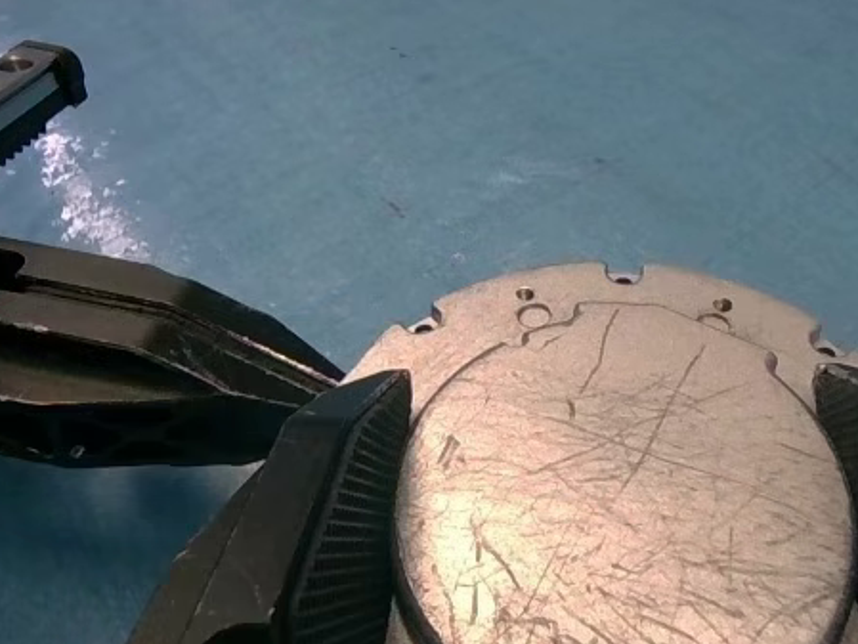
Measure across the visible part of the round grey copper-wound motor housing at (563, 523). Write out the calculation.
Actual size ≈ 5.3 cm
Endpoints: (396, 532), (850, 509)
Size in the image = √((850 - 396)² + (532 - 509)²) = 455 px
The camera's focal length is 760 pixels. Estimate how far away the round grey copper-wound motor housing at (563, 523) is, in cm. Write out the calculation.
Depth = focal length × actual size / size in the image = 760 × 5.3 / 455 = 8.9 cm
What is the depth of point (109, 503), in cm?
14.7
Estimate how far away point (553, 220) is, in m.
0.19
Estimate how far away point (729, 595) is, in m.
0.08
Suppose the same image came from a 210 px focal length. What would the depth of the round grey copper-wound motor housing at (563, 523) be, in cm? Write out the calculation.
Depth = focal length × actual size / size in the image = 210 × 5.3 / 455 = 2.4 cm
